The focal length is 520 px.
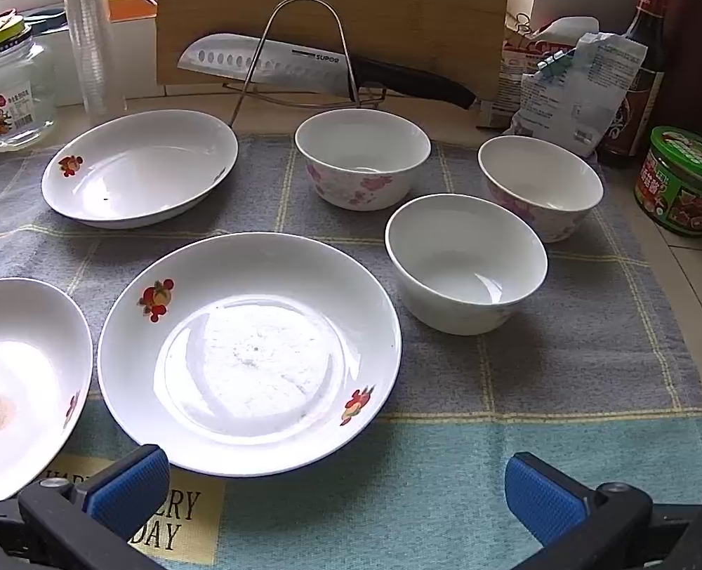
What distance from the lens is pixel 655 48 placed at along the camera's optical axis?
0.440m

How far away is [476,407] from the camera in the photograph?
1.023 feet

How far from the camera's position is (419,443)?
29.2 cm

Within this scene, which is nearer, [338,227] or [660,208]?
[338,227]

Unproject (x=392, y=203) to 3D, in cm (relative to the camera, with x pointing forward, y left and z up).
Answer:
(42.7, -3.4, 6.7)

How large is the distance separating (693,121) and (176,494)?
621mm

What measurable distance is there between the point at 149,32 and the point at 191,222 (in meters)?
0.298

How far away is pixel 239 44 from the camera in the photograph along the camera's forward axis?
1.559 ft

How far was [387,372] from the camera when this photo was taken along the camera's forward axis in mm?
293

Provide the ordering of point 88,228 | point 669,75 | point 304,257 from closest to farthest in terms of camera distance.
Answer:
point 304,257
point 88,228
point 669,75

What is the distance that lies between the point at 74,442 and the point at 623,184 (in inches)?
22.28

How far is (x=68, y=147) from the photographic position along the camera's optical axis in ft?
1.454

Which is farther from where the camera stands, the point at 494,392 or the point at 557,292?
the point at 557,292

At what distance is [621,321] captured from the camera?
0.371 m

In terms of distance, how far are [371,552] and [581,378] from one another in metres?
0.187

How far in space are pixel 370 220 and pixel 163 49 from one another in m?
0.289

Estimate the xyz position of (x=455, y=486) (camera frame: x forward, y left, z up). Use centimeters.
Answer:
(27.5, -5.9, -11.2)

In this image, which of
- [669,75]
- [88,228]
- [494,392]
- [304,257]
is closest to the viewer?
[494,392]

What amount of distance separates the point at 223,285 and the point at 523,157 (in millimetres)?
286

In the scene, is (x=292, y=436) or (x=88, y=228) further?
(x=88, y=228)

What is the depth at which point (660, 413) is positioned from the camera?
312mm

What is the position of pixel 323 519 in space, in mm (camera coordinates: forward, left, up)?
(258, 14, -124)

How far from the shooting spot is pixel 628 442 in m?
0.297
